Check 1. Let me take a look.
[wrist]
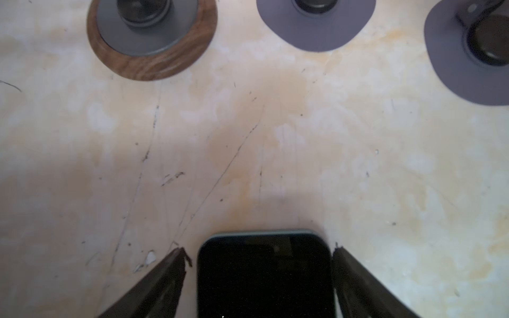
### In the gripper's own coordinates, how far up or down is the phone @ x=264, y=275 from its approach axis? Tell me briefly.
1.1 cm down in the tool frame.

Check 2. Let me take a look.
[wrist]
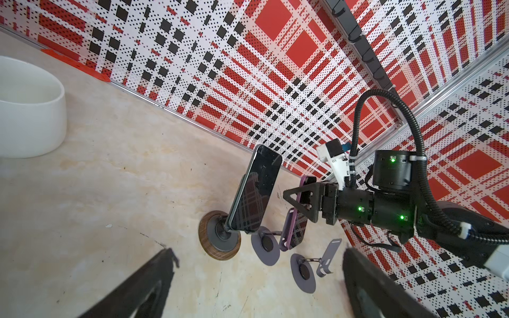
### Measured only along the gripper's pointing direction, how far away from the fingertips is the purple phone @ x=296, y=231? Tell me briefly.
Still 20.3 cm.

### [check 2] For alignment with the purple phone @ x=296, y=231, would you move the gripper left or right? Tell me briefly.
My answer: right.

